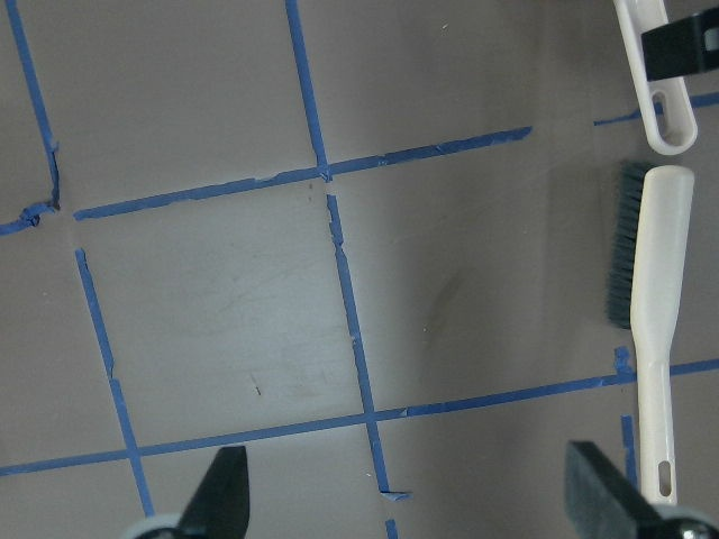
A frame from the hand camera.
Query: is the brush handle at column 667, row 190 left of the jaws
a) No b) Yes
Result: a
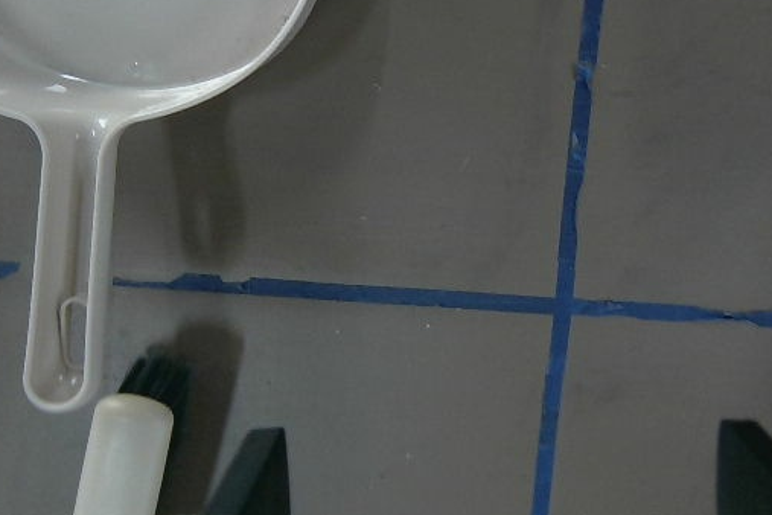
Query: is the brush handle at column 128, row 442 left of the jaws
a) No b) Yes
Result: b
